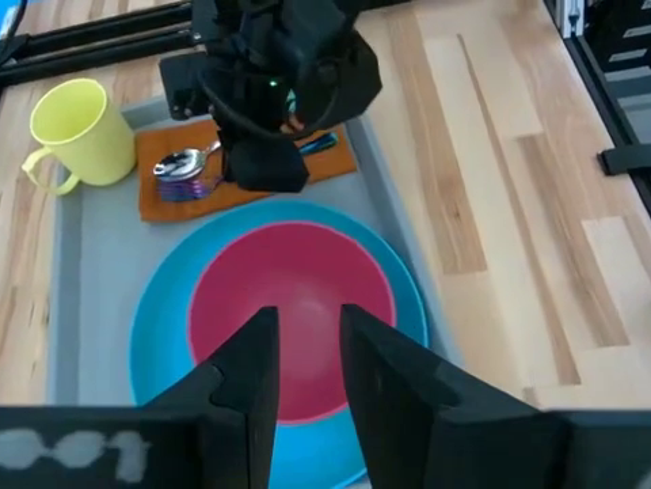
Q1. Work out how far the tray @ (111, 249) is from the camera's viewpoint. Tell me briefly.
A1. Estimated at 47.4 cm.

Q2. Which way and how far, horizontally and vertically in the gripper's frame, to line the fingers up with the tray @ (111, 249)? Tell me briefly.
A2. You'd move 18.5 cm to the left and 10.7 cm down.

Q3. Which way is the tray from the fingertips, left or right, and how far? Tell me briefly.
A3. Looks like 18.5 cm to the left.

